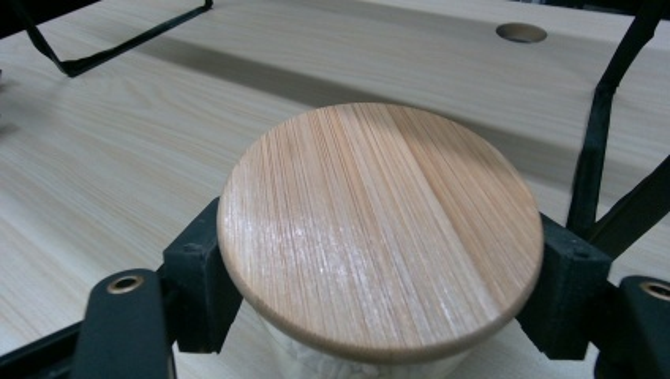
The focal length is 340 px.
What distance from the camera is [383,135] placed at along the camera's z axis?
0.088 metres

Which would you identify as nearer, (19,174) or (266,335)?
(266,335)

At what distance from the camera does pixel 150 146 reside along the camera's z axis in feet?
0.873

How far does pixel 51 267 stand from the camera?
0.646 ft

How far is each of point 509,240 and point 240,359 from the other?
13.8 cm

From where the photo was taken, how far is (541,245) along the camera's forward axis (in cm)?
6.5

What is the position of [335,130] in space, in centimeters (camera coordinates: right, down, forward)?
(0.0, -1.5, 8.8)

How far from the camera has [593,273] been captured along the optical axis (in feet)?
0.217

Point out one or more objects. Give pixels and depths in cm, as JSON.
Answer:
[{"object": "wooden lid", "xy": [380, 220], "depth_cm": 6.9}]

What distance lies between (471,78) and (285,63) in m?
0.176

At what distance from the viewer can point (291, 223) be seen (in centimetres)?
6.8

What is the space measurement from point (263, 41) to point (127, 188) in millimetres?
224

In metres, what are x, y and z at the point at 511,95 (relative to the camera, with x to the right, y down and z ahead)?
(0.147, -0.078, 0.283)

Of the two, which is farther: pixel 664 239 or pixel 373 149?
pixel 664 239

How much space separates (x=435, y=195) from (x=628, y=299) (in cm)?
3.8

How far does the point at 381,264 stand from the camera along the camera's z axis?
62mm

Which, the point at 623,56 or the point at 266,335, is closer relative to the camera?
the point at 266,335

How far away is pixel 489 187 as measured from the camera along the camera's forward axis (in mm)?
75
